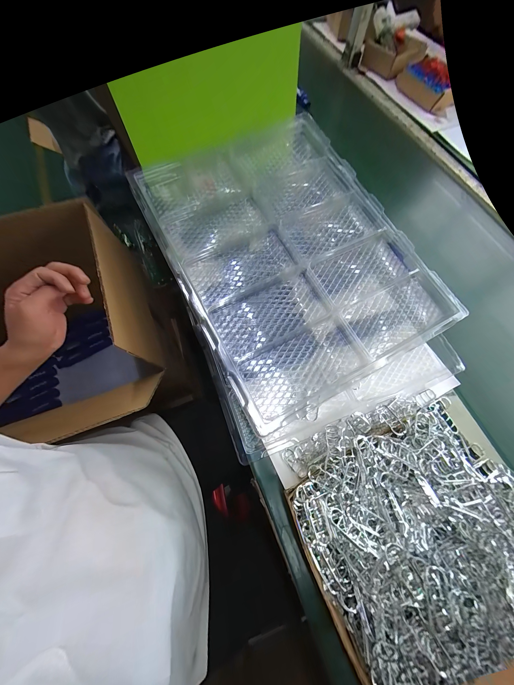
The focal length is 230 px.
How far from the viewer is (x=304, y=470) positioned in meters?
0.362

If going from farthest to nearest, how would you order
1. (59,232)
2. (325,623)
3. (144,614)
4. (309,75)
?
(309,75), (59,232), (325,623), (144,614)

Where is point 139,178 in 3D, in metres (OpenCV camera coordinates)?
(-0.225, -0.314, 0.441)

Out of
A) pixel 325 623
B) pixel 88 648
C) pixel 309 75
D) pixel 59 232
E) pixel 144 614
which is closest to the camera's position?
pixel 88 648

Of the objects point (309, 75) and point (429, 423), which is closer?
point (429, 423)

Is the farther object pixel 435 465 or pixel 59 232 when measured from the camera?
pixel 59 232

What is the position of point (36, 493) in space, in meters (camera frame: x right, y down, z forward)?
(-0.239, 0.164, 0.250)

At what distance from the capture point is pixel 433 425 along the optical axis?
0.352 meters

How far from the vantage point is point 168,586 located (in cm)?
29.4

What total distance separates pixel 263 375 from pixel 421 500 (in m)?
0.268

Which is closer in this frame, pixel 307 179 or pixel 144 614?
pixel 144 614

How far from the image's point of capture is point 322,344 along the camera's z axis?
0.390m

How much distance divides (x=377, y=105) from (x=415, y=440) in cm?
95.1

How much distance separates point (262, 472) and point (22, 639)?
26.8 centimetres

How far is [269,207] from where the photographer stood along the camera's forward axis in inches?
18.11

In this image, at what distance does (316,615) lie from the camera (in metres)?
0.303

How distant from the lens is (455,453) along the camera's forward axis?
1.113 feet

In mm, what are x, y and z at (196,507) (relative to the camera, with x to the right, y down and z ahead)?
(-109, 296, 415)

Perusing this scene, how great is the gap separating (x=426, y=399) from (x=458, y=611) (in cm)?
26.2

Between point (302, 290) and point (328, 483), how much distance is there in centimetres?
30.7

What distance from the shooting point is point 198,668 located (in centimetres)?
38.0

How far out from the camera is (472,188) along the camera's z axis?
58.8cm

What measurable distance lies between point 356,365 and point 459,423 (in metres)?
0.213
